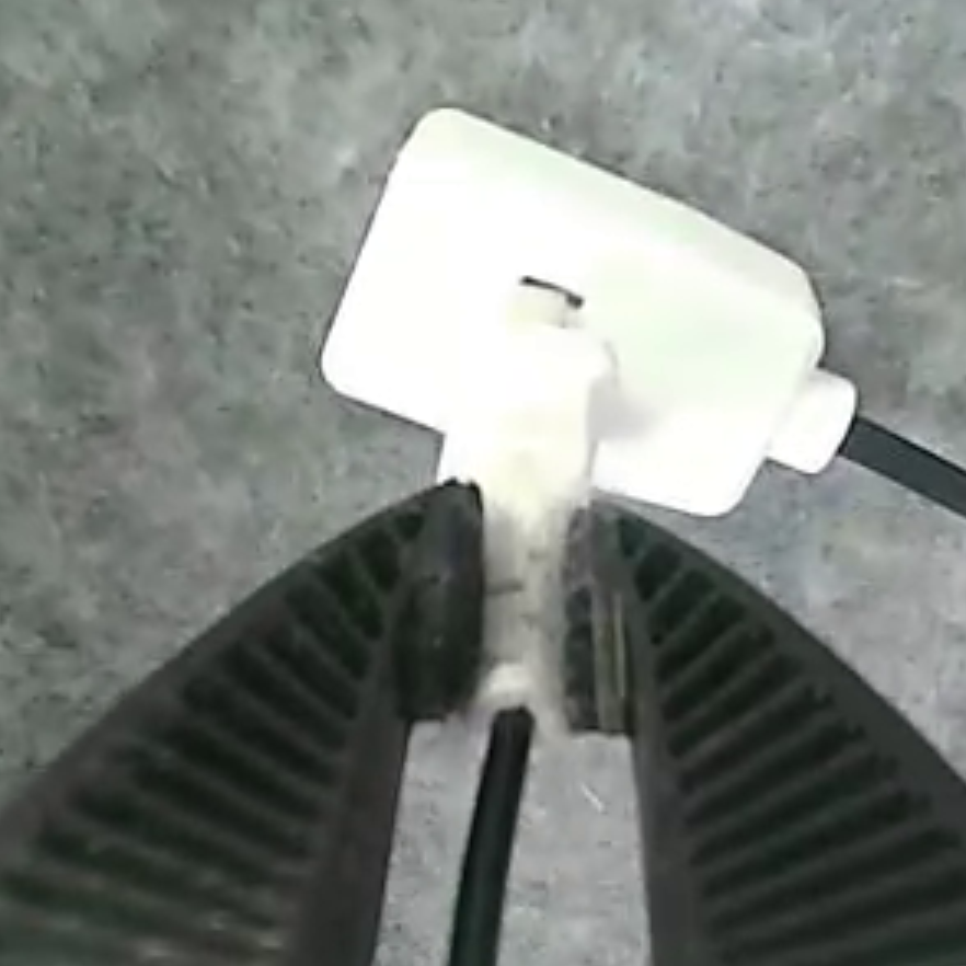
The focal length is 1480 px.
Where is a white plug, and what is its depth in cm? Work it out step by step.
Pixel: (717, 392)
Edge pixels: (367, 240), (850, 423)
Apparent size = √((850 − 367)² + (423 − 240)²) = 517 px
Physical size ≈ 5.9 cm
Depth = focal length × physical size ÷ apparent size = 1480 × 5.9 ÷ 517 = 16.9 cm
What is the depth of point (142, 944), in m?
0.080
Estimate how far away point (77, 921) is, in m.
0.081
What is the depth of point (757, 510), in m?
0.185
